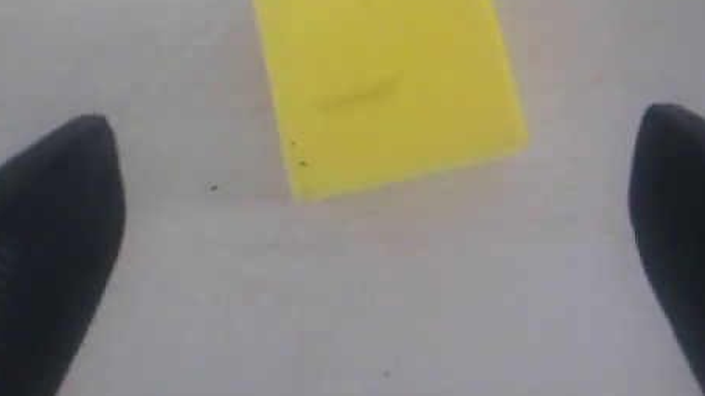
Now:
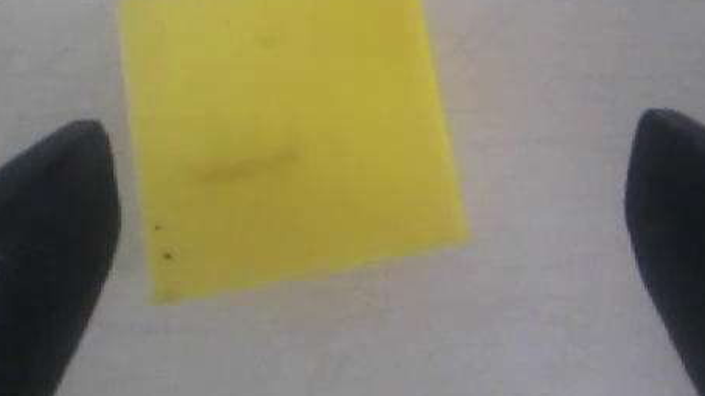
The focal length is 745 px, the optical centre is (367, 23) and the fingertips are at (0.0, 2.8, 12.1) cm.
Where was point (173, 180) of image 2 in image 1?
[303, 109]
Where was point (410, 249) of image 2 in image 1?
[485, 154]
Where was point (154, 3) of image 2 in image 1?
out of view
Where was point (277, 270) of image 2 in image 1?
[385, 172]
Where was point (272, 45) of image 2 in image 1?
[370, 6]
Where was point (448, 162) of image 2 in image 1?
[510, 88]
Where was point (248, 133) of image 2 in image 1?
[357, 73]
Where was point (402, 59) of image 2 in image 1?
[470, 10]
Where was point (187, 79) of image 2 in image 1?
[308, 35]
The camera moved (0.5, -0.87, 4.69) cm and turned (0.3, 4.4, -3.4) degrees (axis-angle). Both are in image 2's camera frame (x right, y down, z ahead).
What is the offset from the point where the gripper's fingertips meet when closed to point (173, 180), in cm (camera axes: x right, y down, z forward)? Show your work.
In image 1: (303, 109)
Lens distortion: small
Without the rotation = (303, 109) rotated by (-0.3, -4.4, 3.4) degrees = (240, 108)
Parallax in y = 108 - 180 = -72 px
Pixels from centre = 108 - 23 = 85 px
Depth = (focal length * move down - pixels from centre * move ahead) / parallax = (745 * (-0.87) - 85 * 4.69) / (-72) = (-648.15 - 398.65) / (-72) = -1046.8 / (-72) = 14.5 cm
Right of the camera = (x - centre x) * depth / focal length = (173 - 367) * 14.5 / 745 = -3.8 cm
Down from the camera = (y - centre y) * depth / focal length = (180 - 23) * 14.5 / 745 = 3.1 cm
From the fingertips = (right, down, depth) - fingertips = (-3.8, 3.1, 14.5) - (0.0, 2.8, 12.1) = (-3.8, 0.3, 2.4) cm
Between the fingers? no
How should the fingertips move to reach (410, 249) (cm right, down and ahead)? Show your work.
In image 1: (485, 154)
Lens distortion: small
Without the rotation = (485, 154) rotated by (-0.3, -4.4, 3.4) degrees = (419, 162)
Parallax in y = 162 - 249 = -87 px
Pixels from centre = 162 - 23 = 139 px
Depth = (focal length * move down - pixels from centre * move ahead) / parallax = (745 * (-0.87) - 139 * 4.69) / (-87) = (-648.15 - 651.91) / (-87) = -1300.06 / (-87) = 14.9 cm
Right of the camera = (x - centre x) * depth / focal length = (410 - 367) * 14.9 / 745 = 0.9 cm
Down from the camera = (y - centre y) * depth / focal length = (249 - 23) * 14.9 / 745 = 4.5 cm
From the fingertips = (right, down, depth) - fingertips = (0.9, 4.5, 14.9) - (0.0, 2.8, 12.1) = (0.9, 1.7, 2.8) cm
Between the fingers? no
